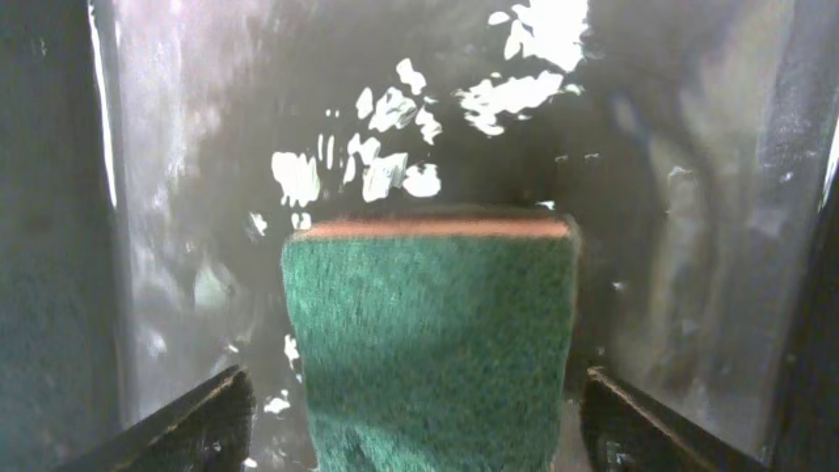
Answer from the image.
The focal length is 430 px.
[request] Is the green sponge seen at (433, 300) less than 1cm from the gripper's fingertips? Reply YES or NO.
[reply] NO
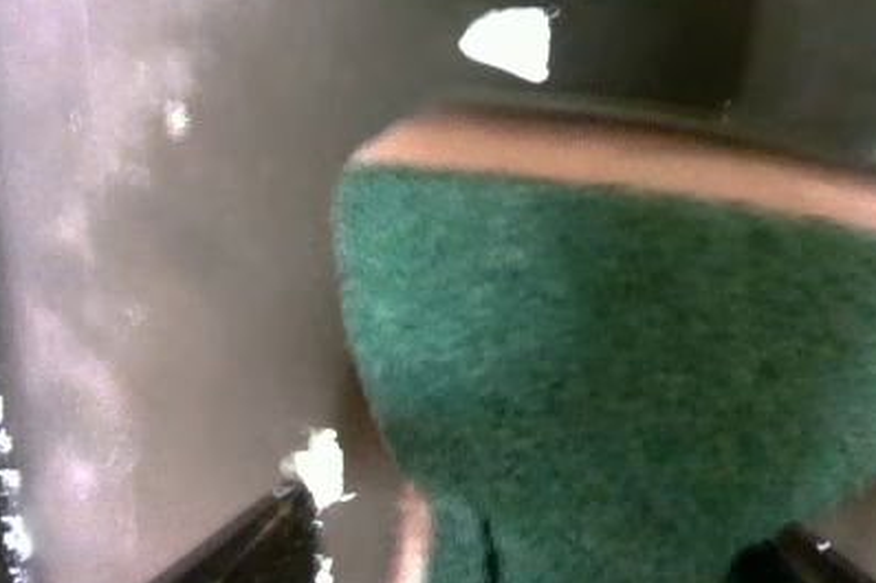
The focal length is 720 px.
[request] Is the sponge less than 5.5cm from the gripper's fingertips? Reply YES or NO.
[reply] YES
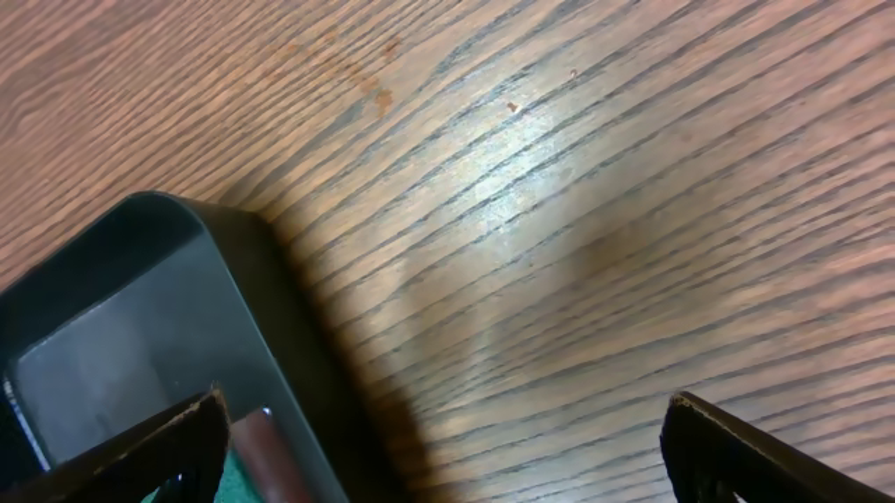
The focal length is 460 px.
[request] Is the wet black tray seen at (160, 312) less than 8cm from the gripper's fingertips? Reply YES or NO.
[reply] NO
